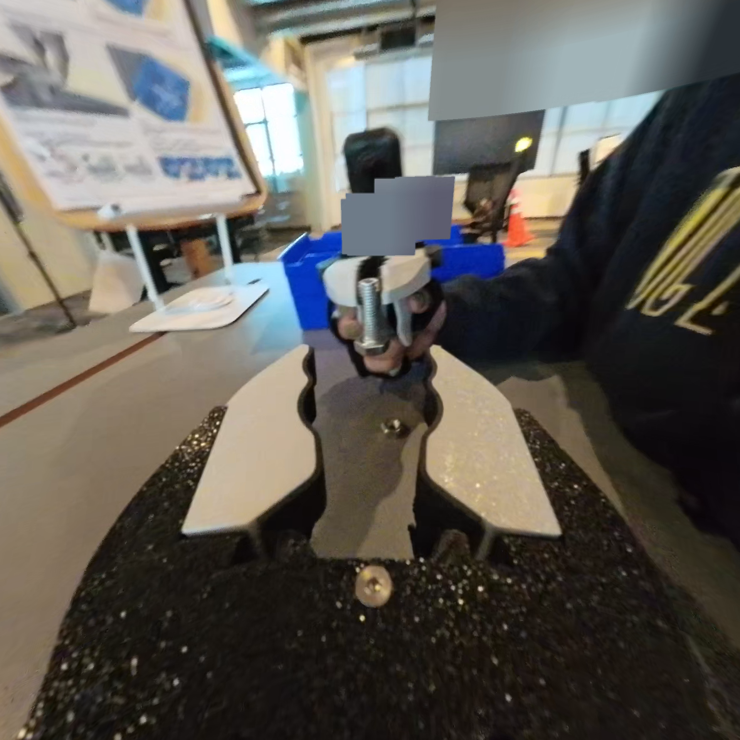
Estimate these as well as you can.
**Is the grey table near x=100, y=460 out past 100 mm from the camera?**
Yes

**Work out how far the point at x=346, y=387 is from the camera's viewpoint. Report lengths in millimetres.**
Around 316 mm

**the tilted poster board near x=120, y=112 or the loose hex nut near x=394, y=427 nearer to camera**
The loose hex nut

